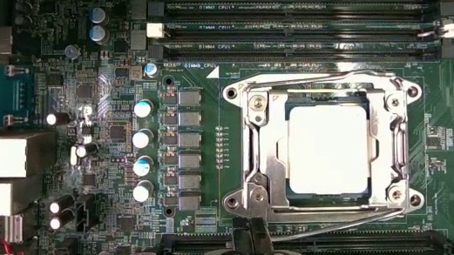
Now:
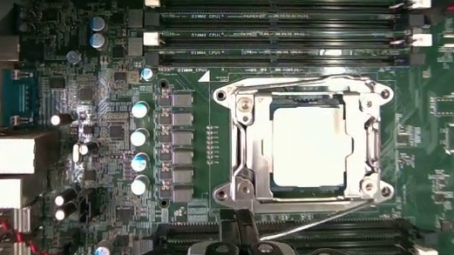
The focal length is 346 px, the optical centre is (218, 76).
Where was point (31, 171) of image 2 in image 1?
[23, 174]
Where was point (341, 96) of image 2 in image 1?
[364, 93]
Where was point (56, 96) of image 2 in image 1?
[53, 93]
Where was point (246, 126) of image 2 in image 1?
[259, 127]
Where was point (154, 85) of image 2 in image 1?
[159, 82]
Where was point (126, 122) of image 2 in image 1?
[128, 122]
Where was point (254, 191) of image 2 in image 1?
[268, 199]
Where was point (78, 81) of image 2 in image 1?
[77, 77]
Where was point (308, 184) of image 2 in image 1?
[328, 192]
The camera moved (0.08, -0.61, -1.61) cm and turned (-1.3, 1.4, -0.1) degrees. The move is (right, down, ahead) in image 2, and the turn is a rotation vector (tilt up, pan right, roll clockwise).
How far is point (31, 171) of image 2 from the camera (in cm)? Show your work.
Match in image 1: (23, 174)
Lens distortion: small
With the camera's turn undone = (23, 174) rotated by (1.3, -1.4, 0.1) degrees = (13, 167)
Disparity in x = 13 - 31 = -18 px
Pixels from centre = 13 - 218 = -205 px
Depth = (focal length × move right - pixels from centre × move ahead) / disparity = (346 × 0.08 - (-205) × (-1.61)) / (-18) = (27.68 - 330.05) / (-18) = -302.37 / (-18) = 16.8 cm
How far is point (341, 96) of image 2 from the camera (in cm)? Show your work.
Match in image 1: (364, 93)
Lens distortion: small
With the camera's turn undone = (364, 93) rotated by (1.3, -1.4, 0.1) degrees = (354, 85)
Disparity in x = 354 - 341 = 13 px
Pixels from centre = 354 - 218 = 136 px
Depth = (focal length × move right - pixels from centre × move ahead) / disparity = (346 × 0.08 - 136 × (-1.61)) / 13 = (27.68 - (-218.96)) / 13 = 246.64 / 13 = 19.0 cm
